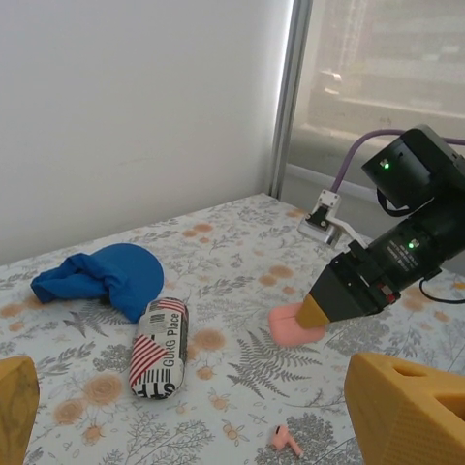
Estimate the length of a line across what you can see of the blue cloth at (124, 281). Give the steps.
Physical size ≈ 15.2 cm
Edges: (58, 267), (161, 289)
Size in the image = sqrt((161 - 58)^2 + (289 - 267)^2) = 105 px
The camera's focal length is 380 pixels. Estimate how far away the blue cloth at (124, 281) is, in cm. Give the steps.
Distance from the camera = focal length * physical size / size in the image = 380 * 15.2 / 105 = 55.0 cm
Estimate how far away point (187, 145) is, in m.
0.824
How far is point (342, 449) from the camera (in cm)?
36.5
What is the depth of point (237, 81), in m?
0.838
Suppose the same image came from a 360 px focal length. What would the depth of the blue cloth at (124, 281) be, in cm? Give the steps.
Distance from the camera = focal length * physical size / size in the image = 360 * 15.2 / 105 = 52.1 cm
